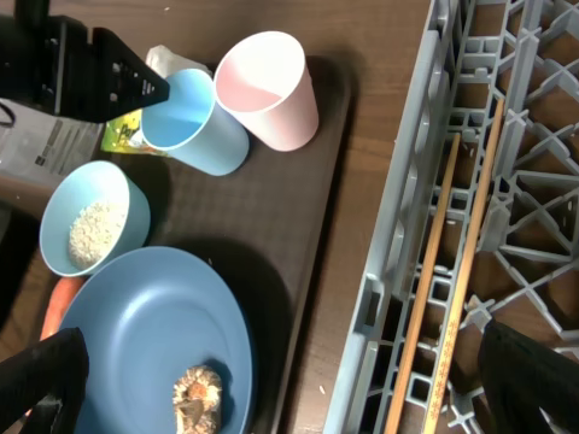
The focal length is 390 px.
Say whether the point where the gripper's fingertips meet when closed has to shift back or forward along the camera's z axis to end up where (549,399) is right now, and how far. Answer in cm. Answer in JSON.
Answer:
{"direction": "back", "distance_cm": 2.8}

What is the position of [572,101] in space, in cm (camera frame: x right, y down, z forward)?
(20.3, -8.3, 28.3)

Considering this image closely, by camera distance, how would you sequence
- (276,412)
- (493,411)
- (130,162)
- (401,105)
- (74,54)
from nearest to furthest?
(493,411), (74,54), (276,412), (401,105), (130,162)

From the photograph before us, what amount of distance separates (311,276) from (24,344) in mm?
339

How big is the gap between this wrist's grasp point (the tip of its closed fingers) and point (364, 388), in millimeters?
140

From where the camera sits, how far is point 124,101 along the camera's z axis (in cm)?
29.6

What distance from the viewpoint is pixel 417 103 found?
0.231 meters

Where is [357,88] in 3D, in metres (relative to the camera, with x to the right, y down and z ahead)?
(0.063, -0.119, 0.365)

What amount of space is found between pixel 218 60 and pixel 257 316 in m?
0.292

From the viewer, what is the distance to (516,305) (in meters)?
0.260

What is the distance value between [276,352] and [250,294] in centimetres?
5.4

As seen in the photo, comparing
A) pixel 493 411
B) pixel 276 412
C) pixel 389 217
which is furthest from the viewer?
pixel 276 412

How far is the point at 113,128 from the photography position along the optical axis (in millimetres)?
456

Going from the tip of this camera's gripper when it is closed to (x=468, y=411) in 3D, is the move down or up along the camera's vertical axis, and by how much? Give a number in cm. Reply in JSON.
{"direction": "down", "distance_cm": 8.4}

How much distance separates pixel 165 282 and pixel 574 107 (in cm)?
35.3

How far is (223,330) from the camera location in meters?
0.330

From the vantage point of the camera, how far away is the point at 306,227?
1.110 ft

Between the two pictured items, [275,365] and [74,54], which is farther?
[275,365]

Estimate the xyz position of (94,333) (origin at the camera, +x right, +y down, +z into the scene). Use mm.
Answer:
(-180, 108, 356)

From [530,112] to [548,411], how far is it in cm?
28.5

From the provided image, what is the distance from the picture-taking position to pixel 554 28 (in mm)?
296

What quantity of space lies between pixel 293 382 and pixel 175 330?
118 millimetres

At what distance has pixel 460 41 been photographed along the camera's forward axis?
0.315 m

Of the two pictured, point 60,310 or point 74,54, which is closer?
point 74,54

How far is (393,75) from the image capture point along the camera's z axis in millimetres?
355

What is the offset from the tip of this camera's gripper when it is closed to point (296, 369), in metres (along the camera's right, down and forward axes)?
(0.008, 0.086, 0.214)

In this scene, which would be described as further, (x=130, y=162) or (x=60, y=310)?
(x=130, y=162)
